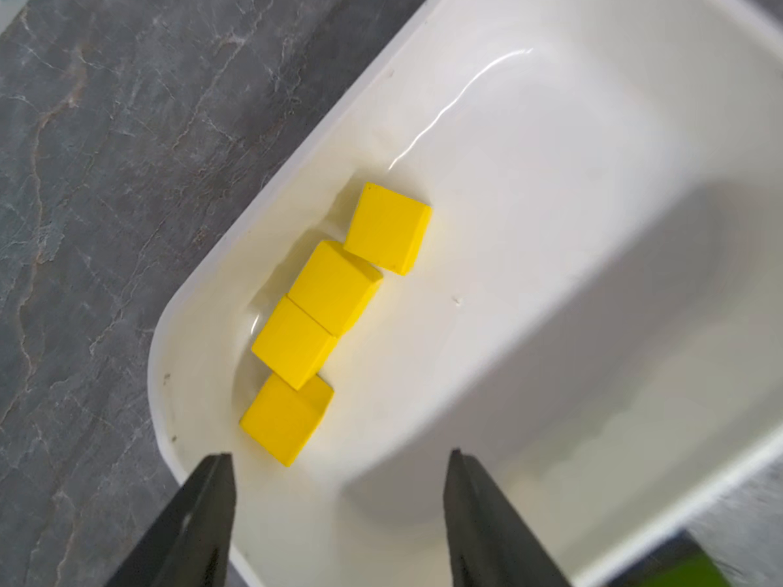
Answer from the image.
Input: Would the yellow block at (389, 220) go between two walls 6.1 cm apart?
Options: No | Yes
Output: Yes
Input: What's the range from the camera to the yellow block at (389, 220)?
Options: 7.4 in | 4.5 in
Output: 7.4 in
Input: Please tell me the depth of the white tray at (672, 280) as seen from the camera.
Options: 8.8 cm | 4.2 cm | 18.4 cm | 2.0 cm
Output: 18.4 cm
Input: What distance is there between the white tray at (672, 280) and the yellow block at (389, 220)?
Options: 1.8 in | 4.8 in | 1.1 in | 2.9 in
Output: 4.8 in
